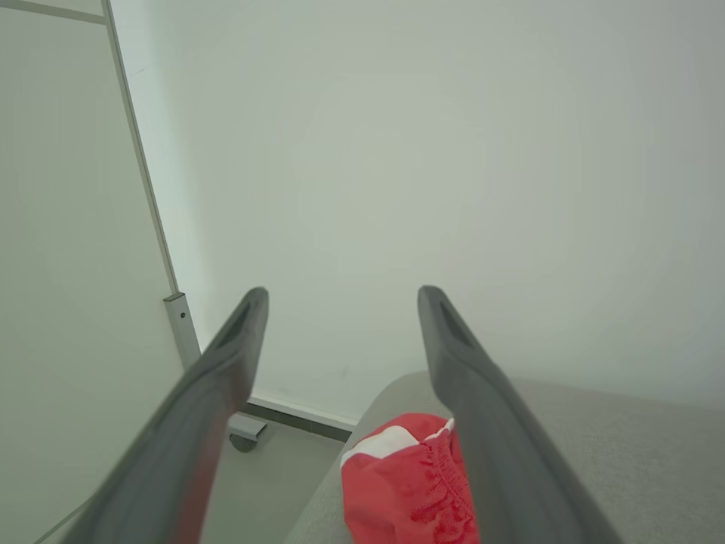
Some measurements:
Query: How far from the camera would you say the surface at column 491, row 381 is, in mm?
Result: Approx. 76mm
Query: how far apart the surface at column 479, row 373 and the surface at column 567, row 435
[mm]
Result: Approx. 394mm
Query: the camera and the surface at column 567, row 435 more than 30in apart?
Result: Nope
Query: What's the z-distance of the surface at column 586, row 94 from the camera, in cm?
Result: Approx. 48.3cm
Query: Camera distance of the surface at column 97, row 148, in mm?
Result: Approx. 647mm
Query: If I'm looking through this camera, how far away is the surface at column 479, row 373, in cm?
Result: Approx. 7.8cm
